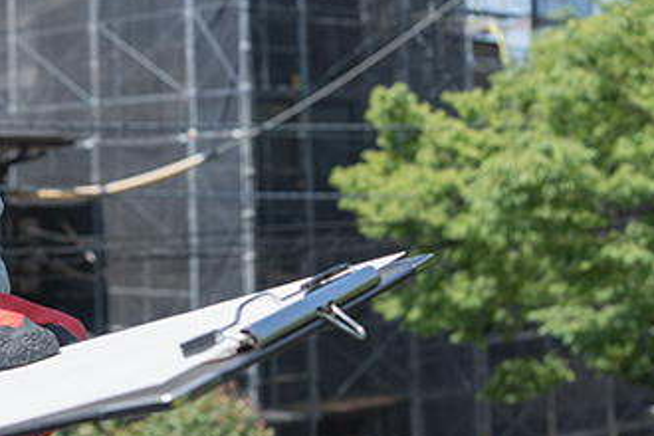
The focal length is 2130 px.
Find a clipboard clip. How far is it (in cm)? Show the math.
Location: (314, 306)
Endpoints: (183, 353), (427, 258)
Span in pixels = √((427 − 183)² + (353 − 258)²) = 262 px
Actual span ≈ 10.9 cm
Distance from the camera = focal length × actual span / span in pixels = 2130 × 10.9 / 262 = 88.6 cm
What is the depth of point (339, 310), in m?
0.89
